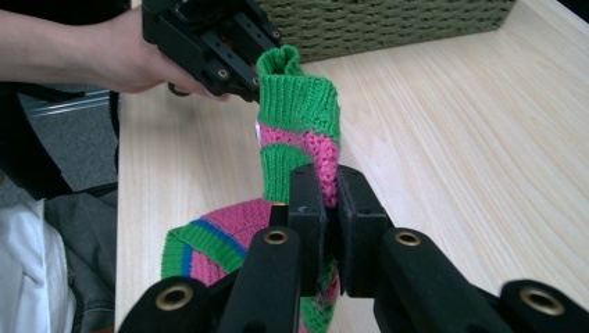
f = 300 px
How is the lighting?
Even indoor light, fairly clear
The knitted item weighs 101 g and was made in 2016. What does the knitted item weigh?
101 g
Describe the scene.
A black gripper pinches a green and pink knitted sock over a pale wood-grain table. A person's hand with another black device is near the top of the sock, and a woven green basket sits behind. Some clothing and a grey floor are visible at the left.
Tell me by how much the point at (363, 50) is farther from the camera than the point at (363, 278). Use inches.
11.5 inches.
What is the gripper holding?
A striped knitted sock
